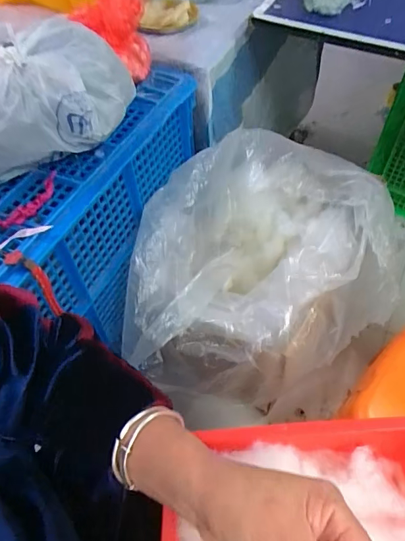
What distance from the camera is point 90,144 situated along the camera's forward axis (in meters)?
0.588

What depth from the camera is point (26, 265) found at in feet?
1.568

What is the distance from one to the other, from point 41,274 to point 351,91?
143.9 cm

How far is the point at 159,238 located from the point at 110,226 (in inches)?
3.03

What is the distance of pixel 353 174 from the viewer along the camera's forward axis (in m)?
0.785

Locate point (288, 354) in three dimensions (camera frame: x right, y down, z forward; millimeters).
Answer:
(144, 145, 675)

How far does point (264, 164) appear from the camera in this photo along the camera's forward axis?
0.802 metres

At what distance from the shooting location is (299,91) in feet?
4.677

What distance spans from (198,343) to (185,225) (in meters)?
0.208

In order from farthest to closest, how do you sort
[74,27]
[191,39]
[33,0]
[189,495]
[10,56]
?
[191,39]
[33,0]
[74,27]
[10,56]
[189,495]

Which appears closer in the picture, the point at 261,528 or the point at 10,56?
the point at 261,528

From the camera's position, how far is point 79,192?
579 mm

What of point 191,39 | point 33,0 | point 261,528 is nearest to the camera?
point 261,528

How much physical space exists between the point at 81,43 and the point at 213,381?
530 mm

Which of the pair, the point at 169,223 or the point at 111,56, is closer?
the point at 111,56

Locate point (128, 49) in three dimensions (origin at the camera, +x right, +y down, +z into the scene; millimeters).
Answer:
(-116, -341, 711)

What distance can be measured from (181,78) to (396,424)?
64.0cm

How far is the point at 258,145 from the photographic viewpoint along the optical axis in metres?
0.785

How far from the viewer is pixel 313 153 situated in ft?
2.604

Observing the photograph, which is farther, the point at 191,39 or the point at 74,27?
the point at 191,39

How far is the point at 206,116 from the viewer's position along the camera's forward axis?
0.835 meters

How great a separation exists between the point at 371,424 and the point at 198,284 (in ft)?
1.355

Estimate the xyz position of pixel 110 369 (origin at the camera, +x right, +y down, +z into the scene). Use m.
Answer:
(-0.085, 0.094, 0.375)
